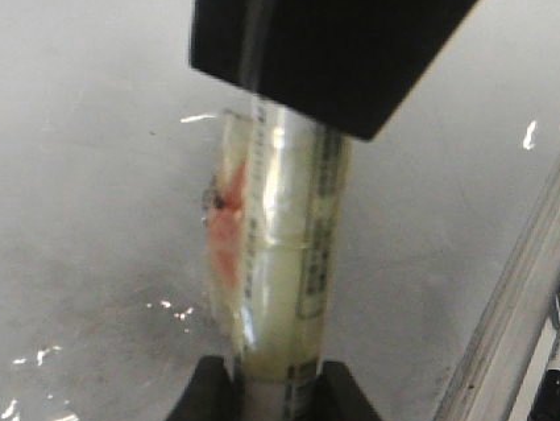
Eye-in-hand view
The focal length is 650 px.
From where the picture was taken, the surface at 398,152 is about 0.235m away.
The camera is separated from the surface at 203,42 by 0.090m.
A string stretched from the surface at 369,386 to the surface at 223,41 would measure 0.128m.
